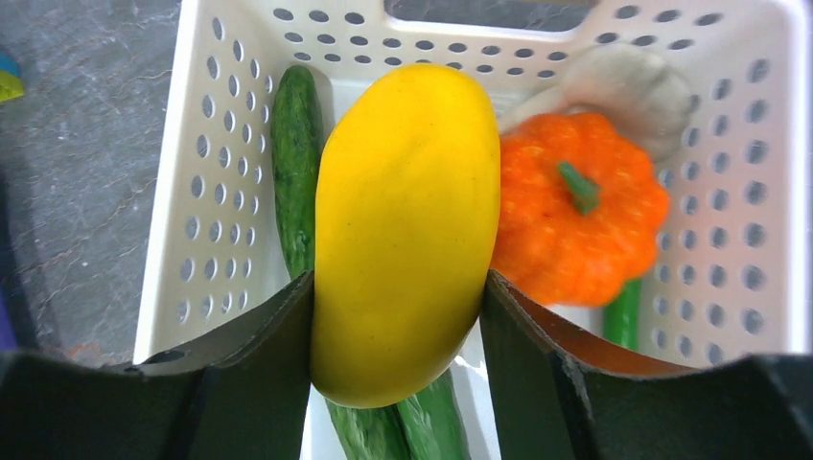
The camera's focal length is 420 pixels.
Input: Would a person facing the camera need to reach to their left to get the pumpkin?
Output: yes
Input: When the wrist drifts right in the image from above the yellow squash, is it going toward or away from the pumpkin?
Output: toward
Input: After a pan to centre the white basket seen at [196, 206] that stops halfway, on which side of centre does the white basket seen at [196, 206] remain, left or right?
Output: left
